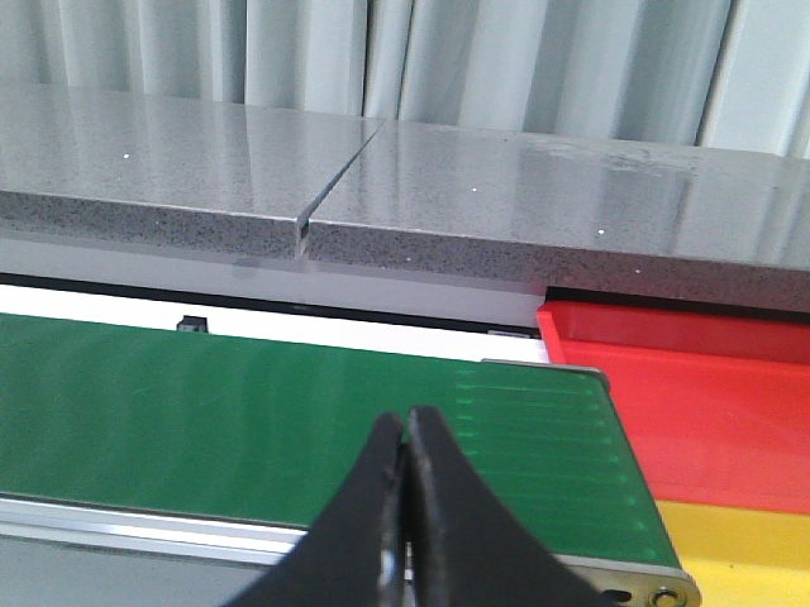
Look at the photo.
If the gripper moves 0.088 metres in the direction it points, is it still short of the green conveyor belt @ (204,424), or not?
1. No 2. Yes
2.
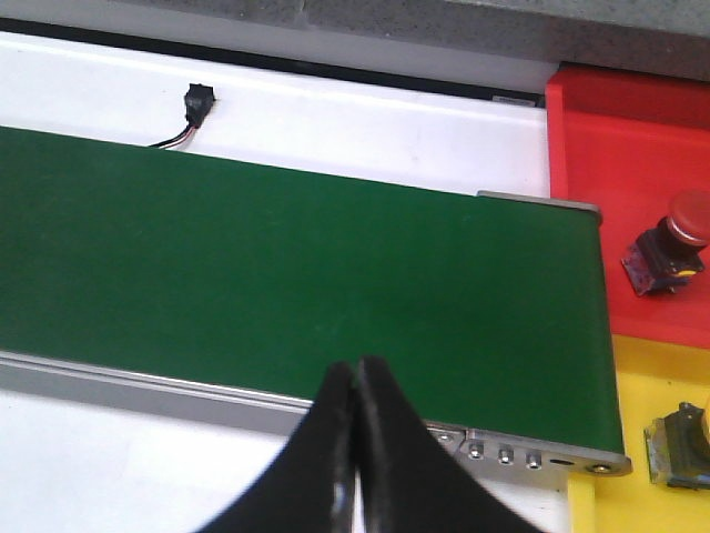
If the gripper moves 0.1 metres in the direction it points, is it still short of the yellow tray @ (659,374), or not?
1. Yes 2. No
1.
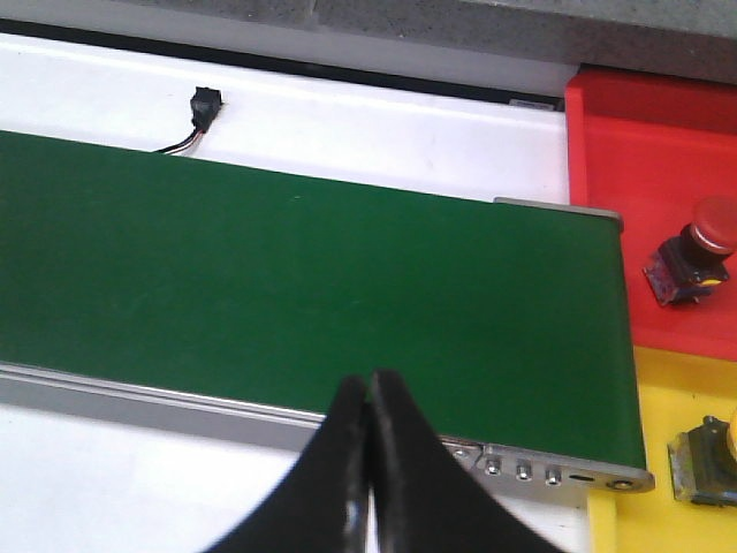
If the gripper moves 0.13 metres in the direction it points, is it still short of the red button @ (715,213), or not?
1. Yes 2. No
1.
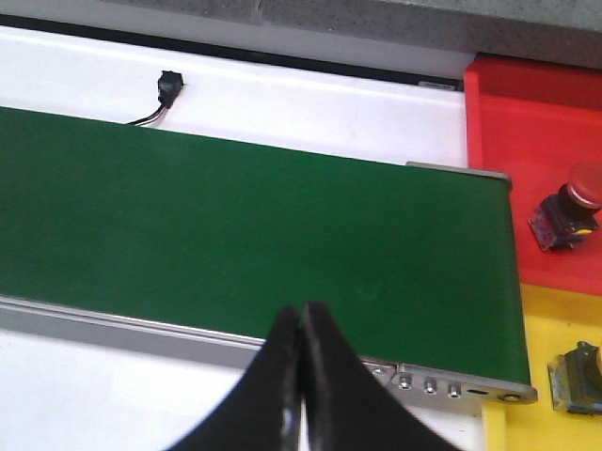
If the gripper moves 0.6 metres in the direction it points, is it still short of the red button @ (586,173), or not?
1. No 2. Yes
1.
